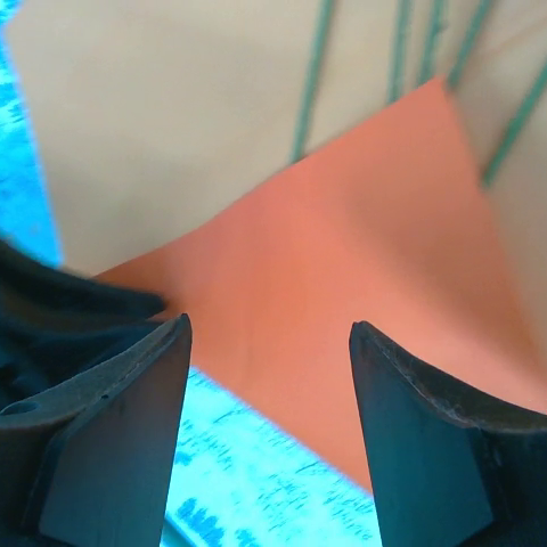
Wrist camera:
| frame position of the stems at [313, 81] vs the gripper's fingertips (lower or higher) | higher |
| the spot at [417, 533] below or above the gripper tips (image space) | below |
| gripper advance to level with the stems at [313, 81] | 15.6 cm |
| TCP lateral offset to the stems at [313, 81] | 2.2 cm to the right |
